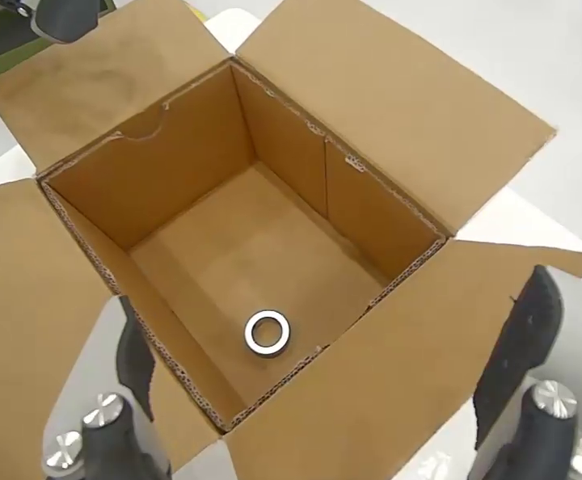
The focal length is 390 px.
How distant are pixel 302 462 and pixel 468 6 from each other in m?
2.23

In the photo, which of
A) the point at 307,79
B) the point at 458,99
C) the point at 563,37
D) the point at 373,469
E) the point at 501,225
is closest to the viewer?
the point at 373,469

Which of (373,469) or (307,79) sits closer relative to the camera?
(373,469)

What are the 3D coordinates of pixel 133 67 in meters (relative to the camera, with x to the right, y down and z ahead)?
(-0.165, -0.178, 0.432)

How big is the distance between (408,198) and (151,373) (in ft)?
0.90

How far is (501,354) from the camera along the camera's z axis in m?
0.09

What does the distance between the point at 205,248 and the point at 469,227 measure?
1.118ft

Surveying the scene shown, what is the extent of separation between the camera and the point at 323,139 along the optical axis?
388mm

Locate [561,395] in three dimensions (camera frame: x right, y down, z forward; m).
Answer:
(0.052, 0.030, 0.067)

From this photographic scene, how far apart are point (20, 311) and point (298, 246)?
29.0 cm

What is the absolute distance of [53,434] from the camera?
0.272 ft

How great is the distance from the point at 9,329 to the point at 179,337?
0.442ft

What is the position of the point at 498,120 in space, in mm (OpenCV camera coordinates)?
(175, -103, 321)

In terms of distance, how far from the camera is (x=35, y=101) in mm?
416

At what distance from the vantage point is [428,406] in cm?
17.9

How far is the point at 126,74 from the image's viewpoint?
0.43 m

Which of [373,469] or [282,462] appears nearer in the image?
[373,469]

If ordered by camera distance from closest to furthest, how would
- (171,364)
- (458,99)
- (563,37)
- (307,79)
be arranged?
(171,364) < (458,99) < (307,79) < (563,37)

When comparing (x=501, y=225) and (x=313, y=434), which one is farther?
(x=501, y=225)

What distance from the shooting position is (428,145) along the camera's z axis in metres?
0.34

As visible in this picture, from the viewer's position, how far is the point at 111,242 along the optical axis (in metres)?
0.48

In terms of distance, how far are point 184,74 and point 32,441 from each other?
35.7 centimetres

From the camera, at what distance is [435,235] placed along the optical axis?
32.1 cm
